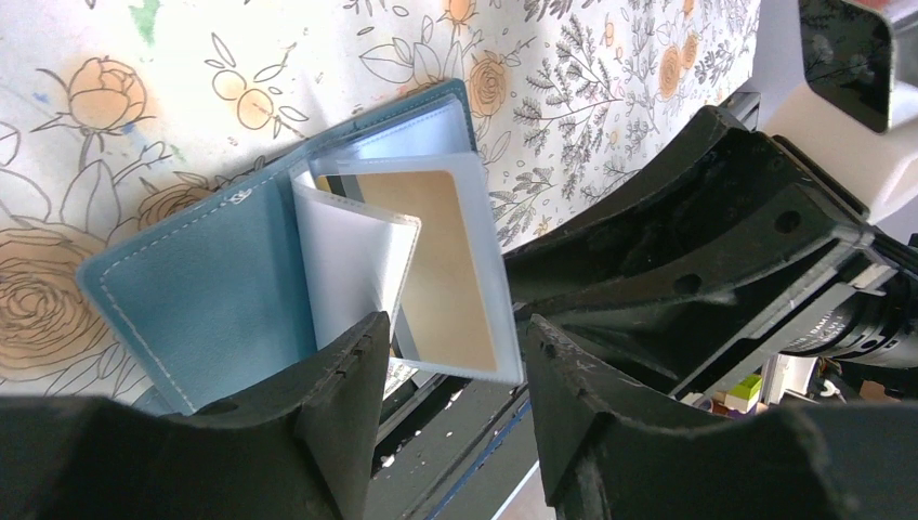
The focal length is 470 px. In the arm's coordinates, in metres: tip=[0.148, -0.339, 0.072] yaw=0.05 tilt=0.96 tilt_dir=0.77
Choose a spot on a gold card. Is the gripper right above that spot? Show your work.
Gold card: pixel (449, 271)
Going straight down, the gripper lands at: (412, 306)
Gap right in the image ≈ 0.006 m
Gap up in the image ≈ 0.015 m
Image right, in the arm's axes = (cos(yaw), sin(yaw)) = (cos(0.05), sin(0.05)) = (0.999, 0.050)
Image up, in the arm's axes = (-sin(yaw), cos(yaw)) = (-0.050, 0.999)
Move = gap right × image right + gap up × image up = 0.006 × (0.999, 0.050) + 0.015 × (-0.050, 0.999) = (0.005, 0.015) m
New position = tip + move = (0.148, -0.339) + (0.005, 0.015) = (0.153, -0.324) m
Distance to move = √(0.005² + 0.015²) = 0.016 m
Lined up (within 0.02 m)? 0.016 < 0.02, so yes
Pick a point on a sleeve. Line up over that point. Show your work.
Sleeve: pixel (500, 326)
Going straight down, the gripper lands at: (412, 306)
Gap right in the image ≈ 0.021 m
Gap up in the image ≈ -0.007 m
Image right, in the arm's axes = (cos(yaw), sin(yaw)) = (cos(0.05), sin(0.05)) = (0.999, 0.050)
Image up, in the arm's axes = (-sin(yaw), cos(yaw)) = (-0.050, 0.999)
Move = gap right × image right + gap up × image up = 0.021 × (0.999, 0.050) + (-0.007) × (-0.050, 0.999) = (0.021, -0.006) m
New position = tip + move = (0.148, -0.339) + (0.021, -0.006) = (0.169, -0.345) m
Distance to move = √(0.021² + (-0.006)²) = 0.022 m
Lined up before moving (within 0.02 m)? 0.022 ≥ 0.02, so no
